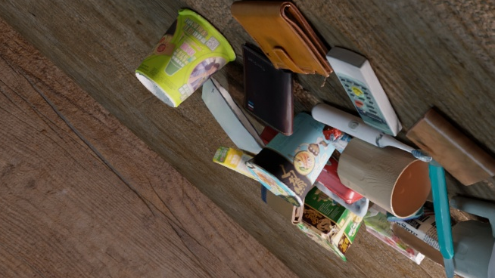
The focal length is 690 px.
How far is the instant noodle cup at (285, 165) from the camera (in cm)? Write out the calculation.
Edges: (311, 116), (269, 190)
Physical span across the line of sight ≈ 13.3 cm
Apparent span = √((311 − 269)² + (190 − 116)²) = 85 px
Depth = focal length × physical span ÷ apparent span = 690 × 13.3 ÷ 85 = 108.0 cm
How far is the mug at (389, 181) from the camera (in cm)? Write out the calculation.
Edges: (342, 152), (427, 199)
Physical span across the line of sight ≈ 13.2 cm
Apparent span = √((427 − 342)² + (199 − 152)²) = 97 px
Depth = focal length × physical span ÷ apparent span = 690 × 13.2 ÷ 97 = 93.9 cm
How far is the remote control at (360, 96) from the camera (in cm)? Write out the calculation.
Edges: (338, 46), (392, 136)
Physical span across the line of sight ≈ 12.5 cm
Apparent span = √((392 − 338)² + (136 − 46)²) = 105 px
Depth = focal length × physical span ÷ apparent span = 690 × 12.5 ÷ 105 = 82.1 cm
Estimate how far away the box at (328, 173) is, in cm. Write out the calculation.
Edges: (262, 188), (368, 204)
Physical span across the line of sight ≈ 18.5 cm
Apparent span = √((368 − 262)² + (204 − 188)²) = 107 px
Depth = focal length × physical span ÷ apparent span = 690 × 18.5 ÷ 107 = 119.3 cm
